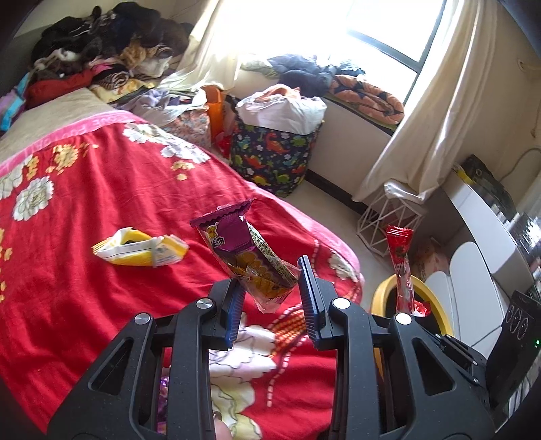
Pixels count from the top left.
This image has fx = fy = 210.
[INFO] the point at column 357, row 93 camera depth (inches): 44.6
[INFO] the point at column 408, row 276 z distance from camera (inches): 5.5
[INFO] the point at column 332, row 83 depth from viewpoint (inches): 45.9
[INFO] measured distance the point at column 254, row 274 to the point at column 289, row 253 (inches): 8.8
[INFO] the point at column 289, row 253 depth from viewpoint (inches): 12.1
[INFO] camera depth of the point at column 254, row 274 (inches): 3.5
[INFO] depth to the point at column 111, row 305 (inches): 5.9
